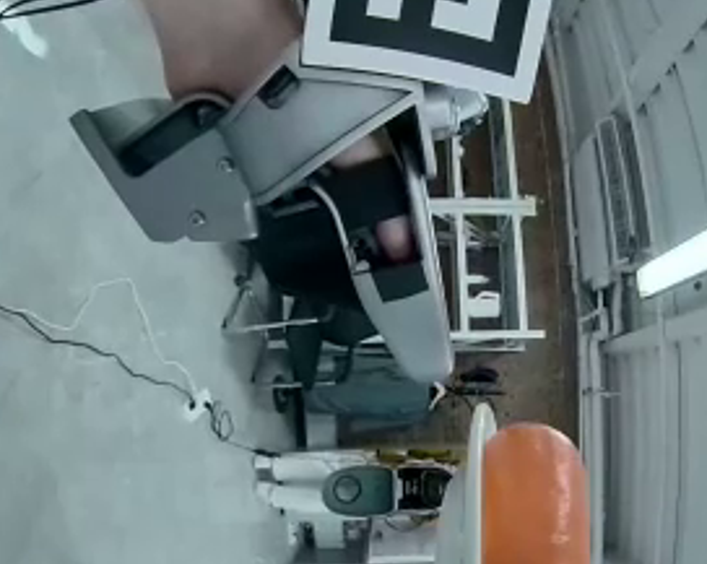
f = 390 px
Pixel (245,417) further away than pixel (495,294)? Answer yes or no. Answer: No
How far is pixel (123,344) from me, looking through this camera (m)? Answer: 1.46
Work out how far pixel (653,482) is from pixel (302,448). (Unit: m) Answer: 2.81
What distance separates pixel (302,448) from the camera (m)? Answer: 3.08
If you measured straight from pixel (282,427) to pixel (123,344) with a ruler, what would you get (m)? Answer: 1.68
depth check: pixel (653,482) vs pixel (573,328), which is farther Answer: pixel (573,328)
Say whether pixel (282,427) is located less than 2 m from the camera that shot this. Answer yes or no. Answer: No
